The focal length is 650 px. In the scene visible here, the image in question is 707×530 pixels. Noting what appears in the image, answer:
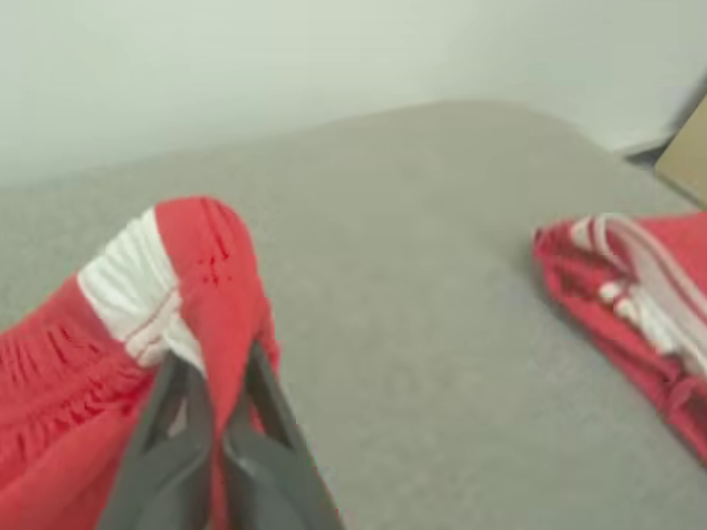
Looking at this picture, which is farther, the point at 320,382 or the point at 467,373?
the point at 467,373

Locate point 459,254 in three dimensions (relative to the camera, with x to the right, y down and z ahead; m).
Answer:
(0.054, -0.005, 0.365)

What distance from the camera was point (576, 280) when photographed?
1.157ft

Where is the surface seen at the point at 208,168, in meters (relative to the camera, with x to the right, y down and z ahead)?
(-0.083, -0.057, 0.371)

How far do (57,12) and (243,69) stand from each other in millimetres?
182

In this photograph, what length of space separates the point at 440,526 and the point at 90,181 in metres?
0.24

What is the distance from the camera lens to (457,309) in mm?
328

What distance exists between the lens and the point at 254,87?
1.959 feet

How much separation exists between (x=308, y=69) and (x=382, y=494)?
18.94 inches

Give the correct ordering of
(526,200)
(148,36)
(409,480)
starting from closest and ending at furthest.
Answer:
(409,480), (526,200), (148,36)

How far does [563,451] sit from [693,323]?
9.6 centimetres

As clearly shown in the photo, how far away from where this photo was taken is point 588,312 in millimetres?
341

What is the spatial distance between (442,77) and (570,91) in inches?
11.20

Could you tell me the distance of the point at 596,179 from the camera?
50.6 cm

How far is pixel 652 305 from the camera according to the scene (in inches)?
13.37

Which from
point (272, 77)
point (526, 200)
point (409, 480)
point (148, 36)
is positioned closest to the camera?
point (409, 480)

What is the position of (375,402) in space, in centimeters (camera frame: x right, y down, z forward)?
(0.9, 5.6, 26.5)

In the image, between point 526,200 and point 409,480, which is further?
point 526,200

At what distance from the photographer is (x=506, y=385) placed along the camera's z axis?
11.78 inches

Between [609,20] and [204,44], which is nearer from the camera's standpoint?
[204,44]

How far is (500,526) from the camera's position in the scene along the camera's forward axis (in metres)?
0.24

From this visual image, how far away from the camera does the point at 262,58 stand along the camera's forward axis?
22.93 inches

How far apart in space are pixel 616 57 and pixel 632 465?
32.52 inches
